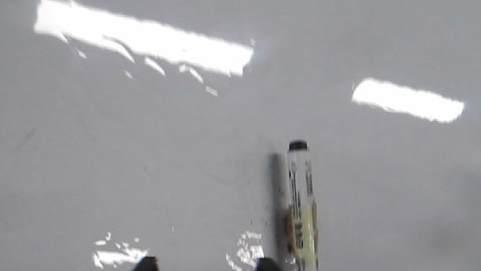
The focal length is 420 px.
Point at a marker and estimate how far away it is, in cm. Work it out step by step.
Pixel: (304, 233)
Edges: (289, 219), (316, 218)
Span in the image = sqrt((316 - 289)**2 + (219 - 218)**2) = 27 px
Actual span ~ 1.9 cm
Distance = focal length * actual span / span in the image = 420 * 1.9 / 27 = 29.6 cm
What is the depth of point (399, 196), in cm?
39.6
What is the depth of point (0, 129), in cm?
23.2
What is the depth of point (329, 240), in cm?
34.9
